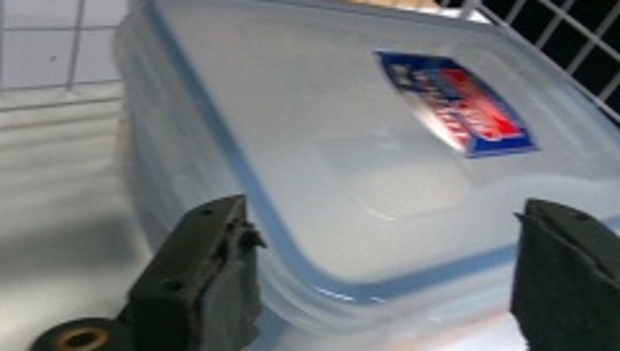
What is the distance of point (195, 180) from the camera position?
125mm

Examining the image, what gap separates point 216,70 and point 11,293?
86 mm

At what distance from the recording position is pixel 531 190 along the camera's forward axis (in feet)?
0.571

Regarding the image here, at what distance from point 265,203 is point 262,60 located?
2.67 inches

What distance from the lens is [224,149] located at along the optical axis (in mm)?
117

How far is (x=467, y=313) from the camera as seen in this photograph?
0.138m

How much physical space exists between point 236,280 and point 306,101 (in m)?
0.080

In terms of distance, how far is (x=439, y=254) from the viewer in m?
0.134

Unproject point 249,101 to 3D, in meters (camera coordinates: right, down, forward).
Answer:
(-0.015, -0.018, 0.140)

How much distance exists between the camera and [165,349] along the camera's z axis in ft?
0.228

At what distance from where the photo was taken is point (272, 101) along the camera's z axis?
14.5 cm

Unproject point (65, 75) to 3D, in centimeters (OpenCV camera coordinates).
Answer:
(-10.0, -4.0, 23.5)

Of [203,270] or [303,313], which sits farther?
[303,313]

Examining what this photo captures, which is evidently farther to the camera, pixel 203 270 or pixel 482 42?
pixel 482 42

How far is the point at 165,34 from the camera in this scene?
0.482 ft

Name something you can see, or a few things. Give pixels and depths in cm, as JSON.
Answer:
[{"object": "box", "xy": [367, 147], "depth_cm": 15.0}]

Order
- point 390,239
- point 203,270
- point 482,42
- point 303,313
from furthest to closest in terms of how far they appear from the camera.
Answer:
point 482,42 → point 390,239 → point 303,313 → point 203,270
